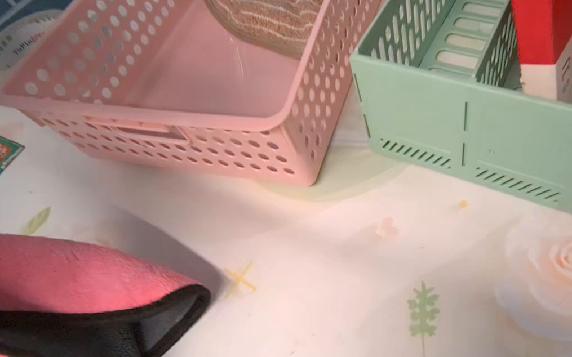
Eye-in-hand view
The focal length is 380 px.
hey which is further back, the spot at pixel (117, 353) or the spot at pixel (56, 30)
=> The spot at pixel (56, 30) is deeper.
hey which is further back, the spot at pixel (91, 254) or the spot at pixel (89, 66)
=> The spot at pixel (89, 66) is deeper.
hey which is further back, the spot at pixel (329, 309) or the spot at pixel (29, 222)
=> The spot at pixel (29, 222) is deeper.
